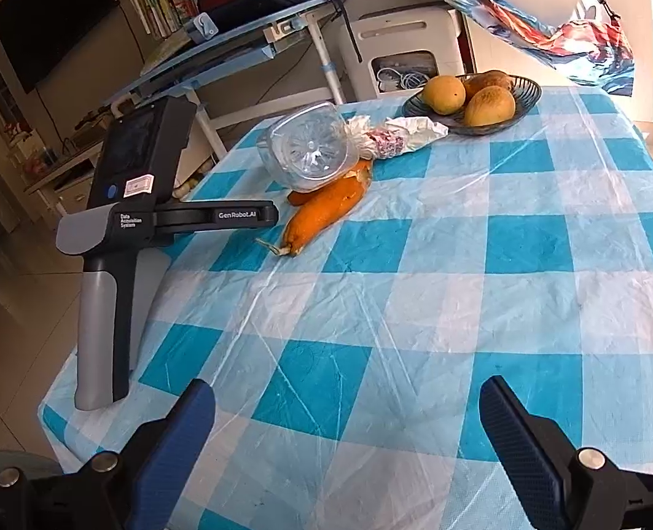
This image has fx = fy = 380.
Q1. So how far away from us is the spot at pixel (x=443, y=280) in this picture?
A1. 21.6 cm

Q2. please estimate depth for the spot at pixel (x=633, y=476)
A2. 5.5 cm

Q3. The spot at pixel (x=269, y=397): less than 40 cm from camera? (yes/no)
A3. Yes

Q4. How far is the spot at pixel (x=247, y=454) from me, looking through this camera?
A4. 17.3 cm

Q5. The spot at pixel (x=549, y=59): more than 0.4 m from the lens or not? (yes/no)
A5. Yes

